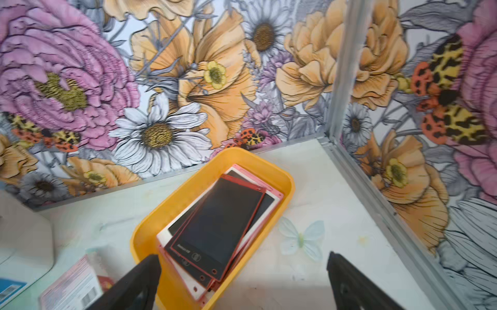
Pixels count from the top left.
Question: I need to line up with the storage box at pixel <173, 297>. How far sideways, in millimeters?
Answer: Approximately 133 millimeters to the left.

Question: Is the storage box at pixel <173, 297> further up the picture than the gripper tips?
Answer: No.

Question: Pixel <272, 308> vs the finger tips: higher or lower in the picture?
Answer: In the picture, pixel <272, 308> appears lower than the finger tips.

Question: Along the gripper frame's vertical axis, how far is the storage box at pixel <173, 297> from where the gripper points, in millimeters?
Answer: Shift 268 millimeters down.

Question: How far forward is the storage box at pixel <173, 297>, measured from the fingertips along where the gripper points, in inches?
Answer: Close to 4.8 inches.

